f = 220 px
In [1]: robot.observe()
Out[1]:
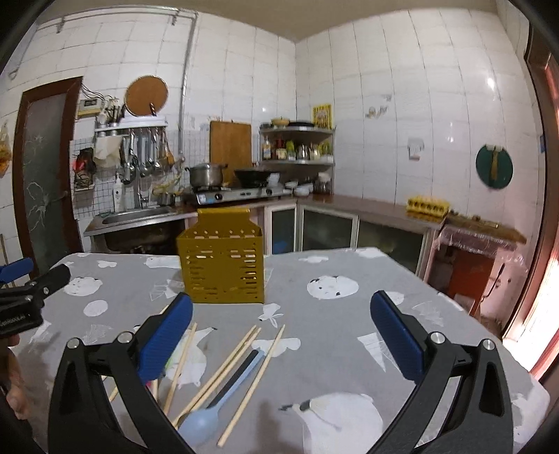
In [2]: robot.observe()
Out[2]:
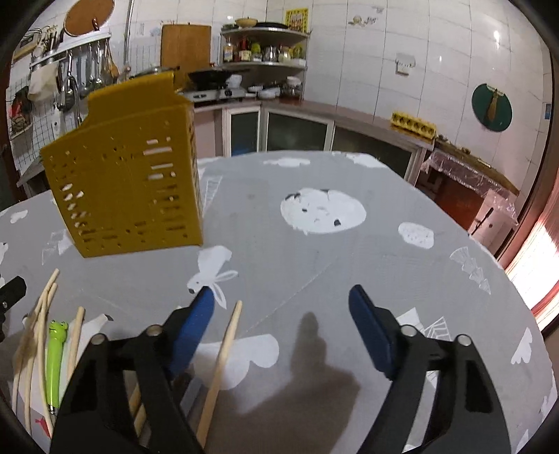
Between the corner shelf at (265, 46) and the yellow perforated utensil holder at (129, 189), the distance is 2.0m.
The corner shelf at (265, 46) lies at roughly 1.4m from the camera.
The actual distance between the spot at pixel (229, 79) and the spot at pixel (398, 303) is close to 1.6m.
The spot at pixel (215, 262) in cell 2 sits 0.2m from the camera.
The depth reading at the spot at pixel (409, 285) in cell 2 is 0.2m.
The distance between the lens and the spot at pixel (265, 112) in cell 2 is 1.3m.
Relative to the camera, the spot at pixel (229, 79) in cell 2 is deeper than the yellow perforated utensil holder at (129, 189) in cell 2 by 1.1m.
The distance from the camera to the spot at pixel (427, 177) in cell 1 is 1.4m.
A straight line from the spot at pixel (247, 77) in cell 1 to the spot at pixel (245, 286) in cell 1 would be 2.2m long.
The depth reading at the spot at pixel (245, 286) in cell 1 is 0.4m.
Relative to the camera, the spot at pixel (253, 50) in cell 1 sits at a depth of 1.7m.
